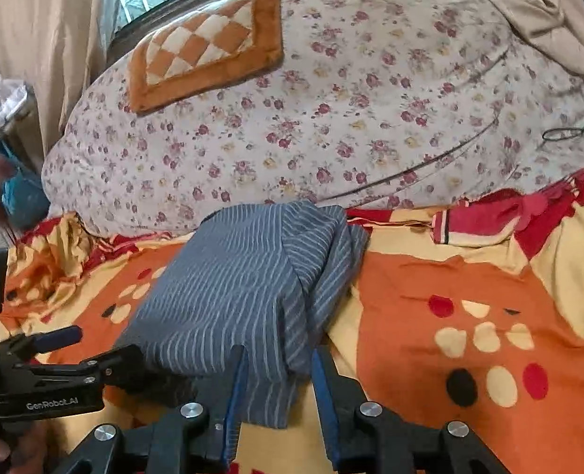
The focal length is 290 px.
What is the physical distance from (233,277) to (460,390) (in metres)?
0.235

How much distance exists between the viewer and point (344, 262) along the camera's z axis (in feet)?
1.025

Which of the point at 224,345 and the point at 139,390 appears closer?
the point at 224,345

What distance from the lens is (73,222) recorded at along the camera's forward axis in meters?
0.666

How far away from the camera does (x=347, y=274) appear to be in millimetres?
304

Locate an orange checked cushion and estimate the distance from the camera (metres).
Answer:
(206, 51), 0.528 metres

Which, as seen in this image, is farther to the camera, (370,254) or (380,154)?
(380,154)

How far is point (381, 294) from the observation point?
29.3 centimetres

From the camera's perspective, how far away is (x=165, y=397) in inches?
8.31

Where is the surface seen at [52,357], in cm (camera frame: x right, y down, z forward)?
(-36.5, 16.8, 30.0)

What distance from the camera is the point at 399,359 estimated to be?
21.6cm

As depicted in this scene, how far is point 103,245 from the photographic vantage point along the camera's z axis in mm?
645

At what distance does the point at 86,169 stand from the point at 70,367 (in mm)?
808

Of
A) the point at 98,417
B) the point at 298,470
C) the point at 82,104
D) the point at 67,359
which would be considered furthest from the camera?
the point at 82,104

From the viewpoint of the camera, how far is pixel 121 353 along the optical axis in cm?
16.7

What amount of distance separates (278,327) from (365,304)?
0.384 feet

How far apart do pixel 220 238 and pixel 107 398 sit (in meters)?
0.257

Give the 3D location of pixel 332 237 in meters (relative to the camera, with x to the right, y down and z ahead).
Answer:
(0.047, 0.000, 0.331)

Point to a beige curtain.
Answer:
(37, 41)
